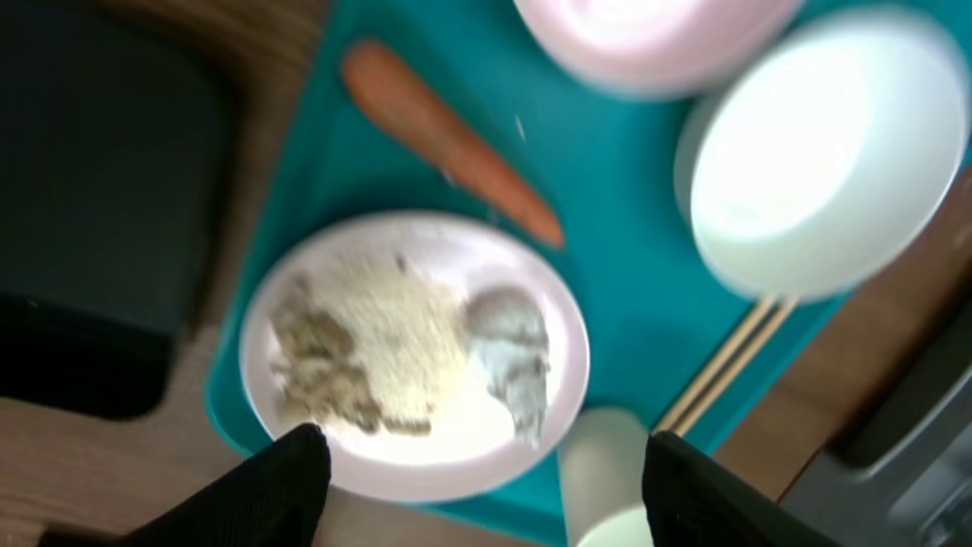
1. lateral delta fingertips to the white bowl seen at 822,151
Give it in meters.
0.170m right
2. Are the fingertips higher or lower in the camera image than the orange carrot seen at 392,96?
lower
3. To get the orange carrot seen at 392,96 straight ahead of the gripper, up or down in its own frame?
up
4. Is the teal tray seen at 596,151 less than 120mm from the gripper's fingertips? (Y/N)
N
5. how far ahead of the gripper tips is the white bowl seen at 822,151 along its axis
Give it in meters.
approximately 0.180m
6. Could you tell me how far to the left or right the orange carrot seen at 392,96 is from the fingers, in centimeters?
3.8cm left
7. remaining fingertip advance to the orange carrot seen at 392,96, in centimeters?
approximately 14.1cm
